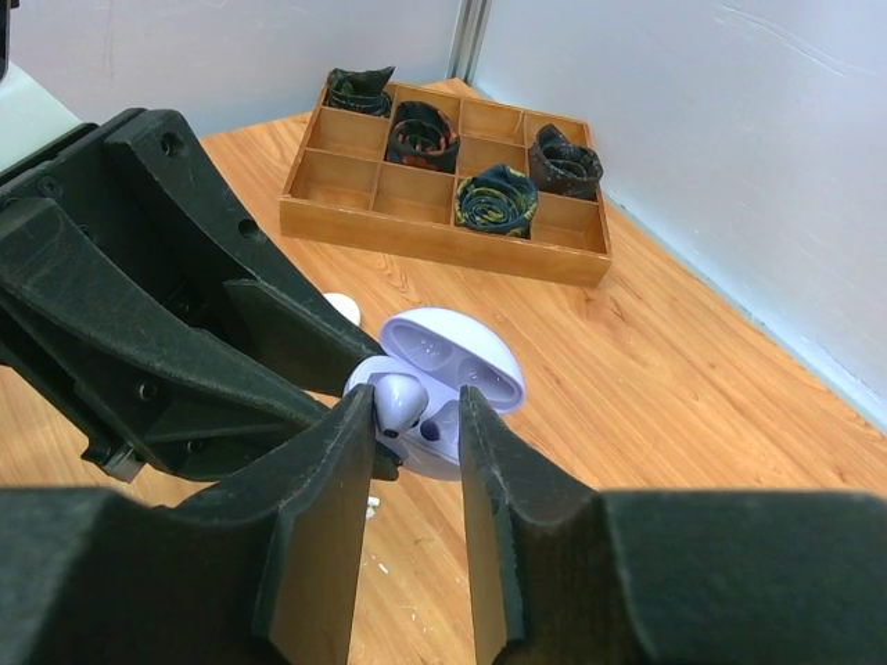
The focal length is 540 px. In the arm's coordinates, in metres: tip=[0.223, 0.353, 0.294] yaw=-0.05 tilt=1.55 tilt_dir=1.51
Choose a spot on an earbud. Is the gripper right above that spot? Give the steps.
Earbud: pixel (402, 395)
Where the gripper would land: (415, 402)
Gap right in the picture ≈ -0.004 m
Gap up in the picture ≈ 0.002 m
Picture right, in the arm's axes = (cos(yaw), sin(yaw)) = (cos(-0.05), sin(-0.05)) = (0.999, -0.050)
Picture up, in the arm's axes = (-sin(yaw), cos(yaw)) = (0.050, 0.999)
Move = gap right × picture right + gap up × picture up = -0.004 × (0.999, -0.050) + 0.002 × (0.050, 0.999) = (-0.004, 0.002) m
New position = tip + move = (0.223, 0.353) + (-0.004, 0.002) = (0.219, 0.355) m
Length of the move = √((-0.004)² + 0.002²) = 0.004 m
Lined up (within 0.02 m)? 0.004 < 0.02, so yes
